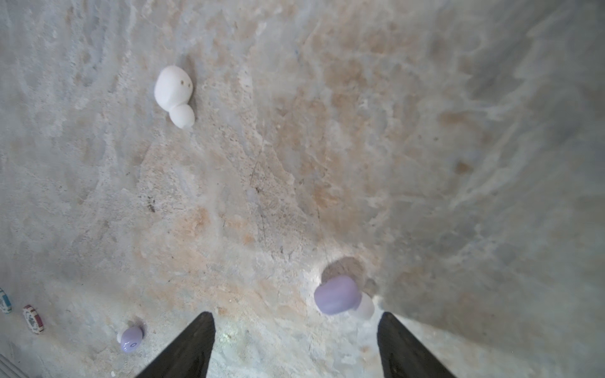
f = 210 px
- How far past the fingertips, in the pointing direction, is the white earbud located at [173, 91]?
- 57 mm or so.
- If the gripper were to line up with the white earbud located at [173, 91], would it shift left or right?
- My answer: left.
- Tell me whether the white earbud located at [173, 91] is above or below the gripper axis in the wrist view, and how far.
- Moving 87 mm up aligns it.
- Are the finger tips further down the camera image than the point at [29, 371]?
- No.
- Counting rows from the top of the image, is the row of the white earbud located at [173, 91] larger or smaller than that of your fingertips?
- The row number is smaller for the white earbud located at [173, 91].
